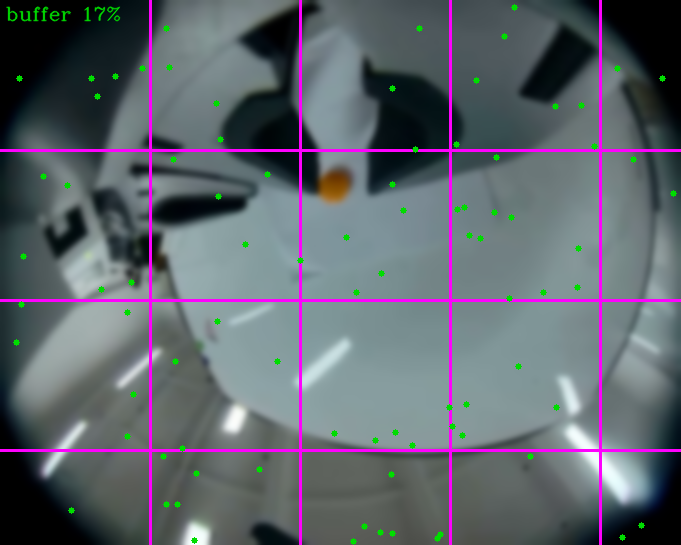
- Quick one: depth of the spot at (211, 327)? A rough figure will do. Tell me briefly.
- Maybe 285 mm.
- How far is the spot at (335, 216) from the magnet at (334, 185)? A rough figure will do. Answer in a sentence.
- The distance is about 29 mm.
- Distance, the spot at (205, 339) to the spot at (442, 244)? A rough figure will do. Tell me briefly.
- roughly 505 mm
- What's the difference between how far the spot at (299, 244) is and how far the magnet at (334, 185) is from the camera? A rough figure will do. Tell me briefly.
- Roughly 33 mm farther from the camera.
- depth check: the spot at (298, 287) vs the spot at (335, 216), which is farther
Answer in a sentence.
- The spot at (298, 287) is farther.
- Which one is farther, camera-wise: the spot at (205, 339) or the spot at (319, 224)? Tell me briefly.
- The spot at (205, 339), by depth.
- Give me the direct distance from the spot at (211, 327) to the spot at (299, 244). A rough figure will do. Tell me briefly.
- Roughly 304 mm in a straight line.
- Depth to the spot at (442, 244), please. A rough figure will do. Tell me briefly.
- 130 mm or so.
